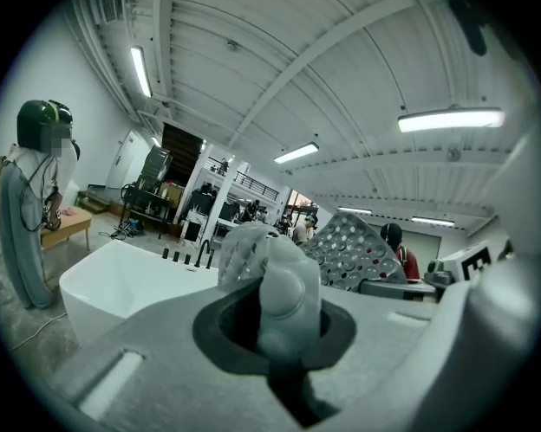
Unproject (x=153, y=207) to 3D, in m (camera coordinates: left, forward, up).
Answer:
(2.785, 2.503, 0.199)

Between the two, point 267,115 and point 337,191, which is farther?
point 337,191

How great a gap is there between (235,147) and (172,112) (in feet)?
5.791

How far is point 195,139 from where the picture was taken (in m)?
3.100

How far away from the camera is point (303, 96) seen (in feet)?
4.307

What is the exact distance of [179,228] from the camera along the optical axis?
9.056 feet

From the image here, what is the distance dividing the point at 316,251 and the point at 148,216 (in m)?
3.288

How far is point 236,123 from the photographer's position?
227.0cm

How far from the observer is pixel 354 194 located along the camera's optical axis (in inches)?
137.65

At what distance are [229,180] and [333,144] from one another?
101.50 inches

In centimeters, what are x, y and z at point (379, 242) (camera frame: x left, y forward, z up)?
(-16.5, 16.4, -4.1)

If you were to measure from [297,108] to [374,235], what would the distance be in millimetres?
2100

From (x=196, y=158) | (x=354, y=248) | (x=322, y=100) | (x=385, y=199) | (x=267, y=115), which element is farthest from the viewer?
(x=196, y=158)

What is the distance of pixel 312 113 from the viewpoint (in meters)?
1.541

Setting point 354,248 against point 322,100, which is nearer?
point 354,248

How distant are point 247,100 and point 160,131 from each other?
3.551 meters

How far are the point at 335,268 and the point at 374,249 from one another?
0.221 ft

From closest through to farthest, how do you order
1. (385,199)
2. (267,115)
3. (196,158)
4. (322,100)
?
1. (322,100)
2. (267,115)
3. (385,199)
4. (196,158)

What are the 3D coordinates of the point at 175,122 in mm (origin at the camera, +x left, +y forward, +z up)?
(2283, 2334, 2246)

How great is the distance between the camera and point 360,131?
146.8 cm

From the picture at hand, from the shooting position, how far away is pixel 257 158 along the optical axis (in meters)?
3.559

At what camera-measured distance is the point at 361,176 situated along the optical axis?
8.216 feet

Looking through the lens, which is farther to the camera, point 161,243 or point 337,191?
point 337,191
